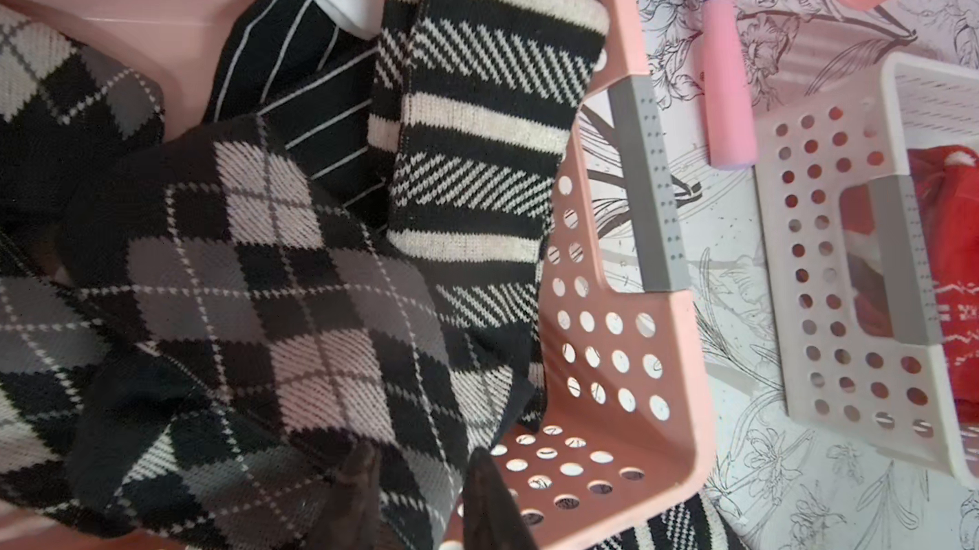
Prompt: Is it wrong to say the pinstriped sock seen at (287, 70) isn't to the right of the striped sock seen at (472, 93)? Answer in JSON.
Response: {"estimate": "no"}

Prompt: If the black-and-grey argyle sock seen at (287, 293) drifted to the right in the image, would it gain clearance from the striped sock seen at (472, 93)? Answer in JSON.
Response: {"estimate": "no"}

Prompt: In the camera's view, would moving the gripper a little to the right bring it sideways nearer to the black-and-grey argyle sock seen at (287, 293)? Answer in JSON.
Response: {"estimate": "no"}

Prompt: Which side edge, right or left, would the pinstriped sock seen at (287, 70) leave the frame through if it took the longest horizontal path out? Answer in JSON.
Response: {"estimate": "right"}

